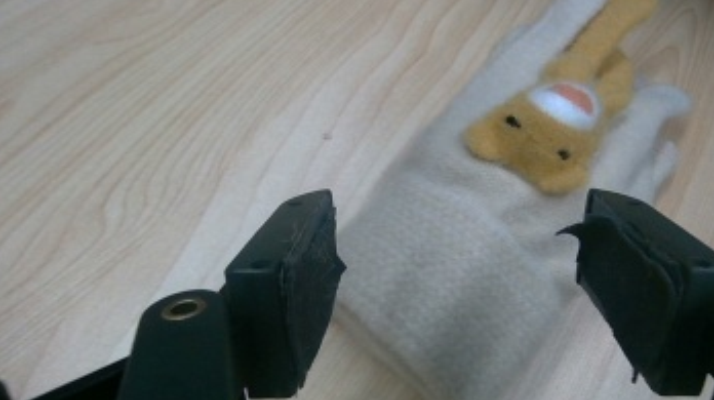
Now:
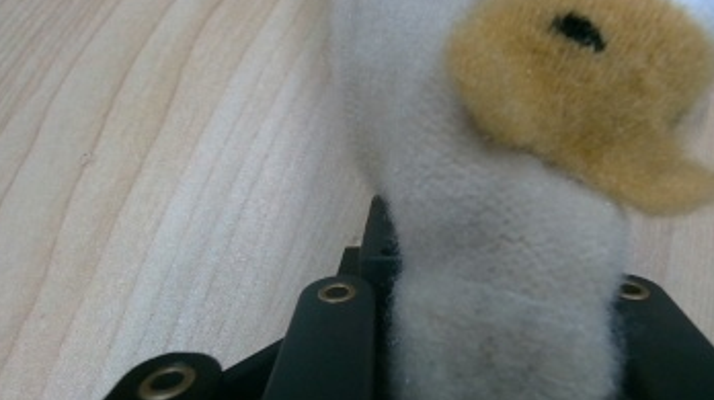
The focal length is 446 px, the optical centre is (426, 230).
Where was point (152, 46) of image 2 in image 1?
[370, 80]
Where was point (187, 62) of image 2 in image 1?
[388, 94]
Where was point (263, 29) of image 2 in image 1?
[435, 85]
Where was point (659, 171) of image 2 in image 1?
moved
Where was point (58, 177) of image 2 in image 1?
[310, 142]
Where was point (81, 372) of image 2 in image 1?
hidden
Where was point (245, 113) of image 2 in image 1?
[417, 132]
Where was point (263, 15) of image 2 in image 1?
[436, 77]
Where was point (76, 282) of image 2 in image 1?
hidden
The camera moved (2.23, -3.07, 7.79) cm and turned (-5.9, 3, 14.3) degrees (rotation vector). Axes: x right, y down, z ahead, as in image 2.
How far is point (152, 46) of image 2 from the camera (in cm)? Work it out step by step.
Same point in image 1: (370, 80)
Lens distortion: small
Corrected for the turn = (370, 80) rotated by (5.9, -3, -14.3) degrees = (300, 48)
Shift in x = 300 - 152 = 148 px
Pixels from centre = 300 - 426 = -126 px
Depth = (focal length * move right - pixels from centre * move ahead) / shift = (446 * 2.23 - (-126) * 7.79) / 148 = (994.58 - (-981.54)) / 148 = 1976.12 / 148 = 13.4 cm
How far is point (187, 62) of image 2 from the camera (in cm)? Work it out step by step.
Same point in image 1: (388, 94)
Lens distortion: small
Corrected for the turn = (388, 94) rotated by (5.9, -3, -14.3) degrees = (323, 59)
Shift in x = 323 - 187 = 136 px
Pixels from centre = 323 - 426 = -103 px
Depth = (focal length * move right - pixels from centre * move ahead) / shift = (446 * 2.23 - (-103) * 7.79) / 136 = (994.58 - (-802.37)) / 136 = 1796.95 / 136 = 13.2 cm
